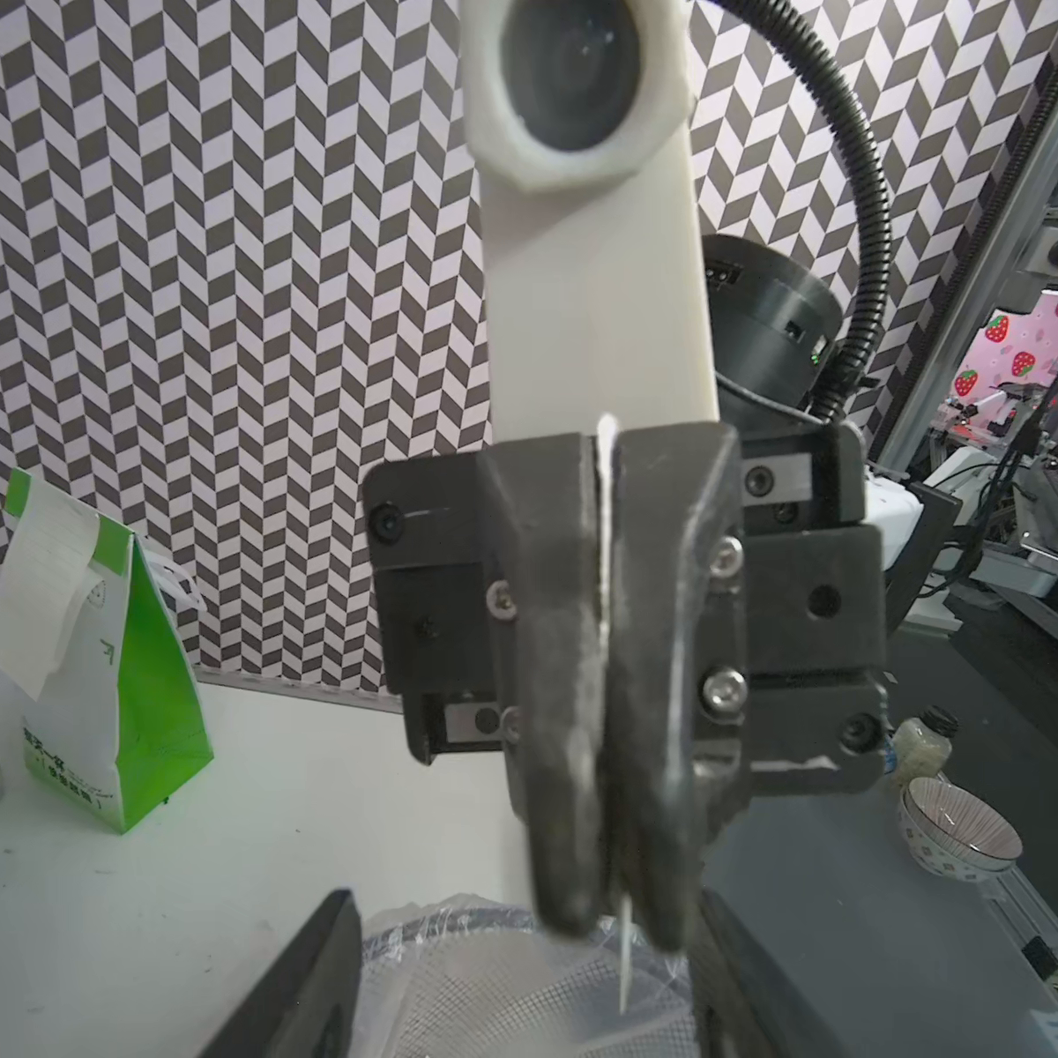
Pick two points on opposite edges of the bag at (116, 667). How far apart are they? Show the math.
Real size ≈ 22.3 cm
Endpoints: (25, 743), (200, 598)
Size in pixels = √((200 - 25)² + (743 - 598)²) = 227 px
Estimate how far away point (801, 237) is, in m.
0.532
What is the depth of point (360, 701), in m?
0.690
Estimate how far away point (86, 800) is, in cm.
49.2
